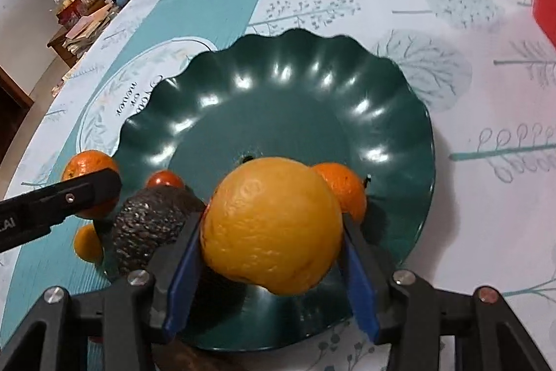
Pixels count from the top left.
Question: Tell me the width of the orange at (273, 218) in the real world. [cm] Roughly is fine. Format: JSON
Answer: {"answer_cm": 5}

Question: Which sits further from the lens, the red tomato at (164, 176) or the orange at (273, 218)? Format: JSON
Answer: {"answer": "red tomato"}

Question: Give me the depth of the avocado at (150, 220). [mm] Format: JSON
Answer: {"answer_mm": 136}

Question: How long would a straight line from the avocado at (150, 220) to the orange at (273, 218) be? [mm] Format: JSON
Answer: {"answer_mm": 76}

